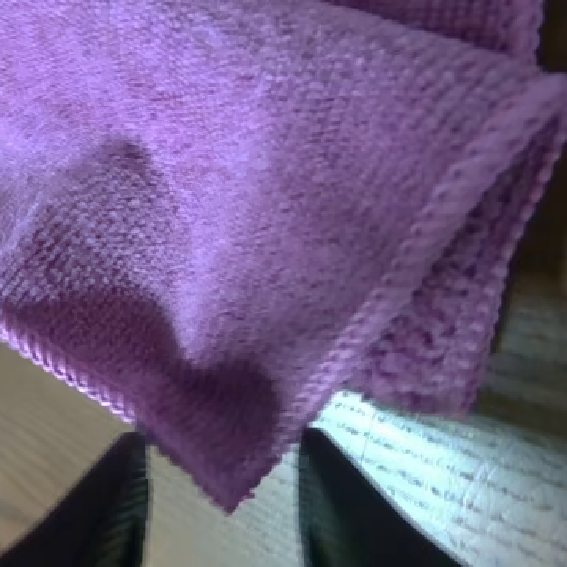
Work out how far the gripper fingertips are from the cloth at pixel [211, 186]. I'd put it at 5.2 cm.
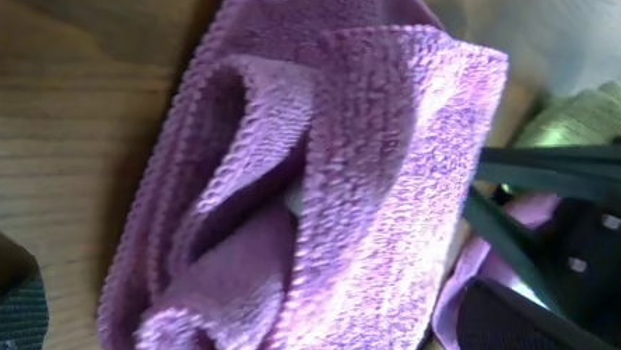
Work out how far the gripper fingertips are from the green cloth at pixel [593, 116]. I'd put it at 36.9 cm.
